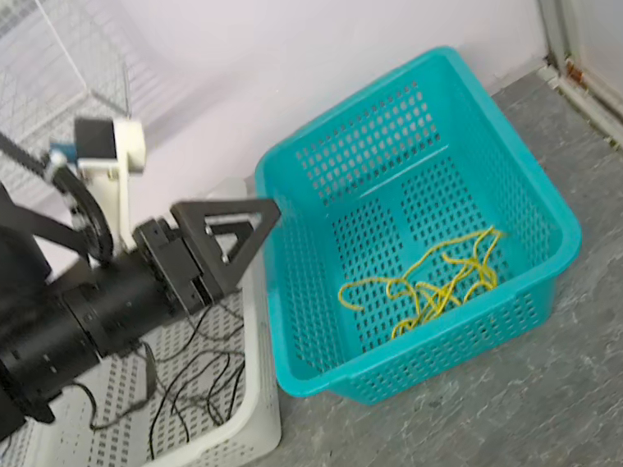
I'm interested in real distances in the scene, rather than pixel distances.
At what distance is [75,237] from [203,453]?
20.5 centimetres

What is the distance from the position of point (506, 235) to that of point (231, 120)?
371 millimetres

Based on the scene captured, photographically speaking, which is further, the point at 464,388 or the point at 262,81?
the point at 262,81

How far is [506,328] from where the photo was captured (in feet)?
1.507

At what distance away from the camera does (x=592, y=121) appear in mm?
613

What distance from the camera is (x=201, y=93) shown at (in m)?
0.708

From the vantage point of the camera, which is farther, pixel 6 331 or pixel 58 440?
pixel 58 440

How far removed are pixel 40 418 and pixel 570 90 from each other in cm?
62.6

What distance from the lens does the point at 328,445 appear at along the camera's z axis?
0.513 metres

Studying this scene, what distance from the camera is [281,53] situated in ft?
2.287

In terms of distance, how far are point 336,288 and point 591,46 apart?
40.6 cm

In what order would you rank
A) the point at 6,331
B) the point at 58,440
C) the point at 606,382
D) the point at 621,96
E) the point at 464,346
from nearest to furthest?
the point at 6,331, the point at 606,382, the point at 464,346, the point at 58,440, the point at 621,96

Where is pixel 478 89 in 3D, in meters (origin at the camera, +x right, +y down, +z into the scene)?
(0.165, -0.128, 0.553)

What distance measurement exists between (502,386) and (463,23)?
17.37 inches

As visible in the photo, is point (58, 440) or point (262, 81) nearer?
point (58, 440)

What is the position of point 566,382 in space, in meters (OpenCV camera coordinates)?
(0.211, 0.115, 0.433)

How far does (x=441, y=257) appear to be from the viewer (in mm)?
582

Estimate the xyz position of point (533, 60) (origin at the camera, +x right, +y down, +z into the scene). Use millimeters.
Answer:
(295, -209, 745)

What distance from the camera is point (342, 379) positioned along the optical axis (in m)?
0.420

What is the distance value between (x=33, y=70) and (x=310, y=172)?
1.068 feet

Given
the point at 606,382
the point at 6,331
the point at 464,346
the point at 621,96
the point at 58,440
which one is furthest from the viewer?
the point at 621,96

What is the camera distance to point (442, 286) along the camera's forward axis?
0.559 meters

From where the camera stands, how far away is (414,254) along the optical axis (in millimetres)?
606
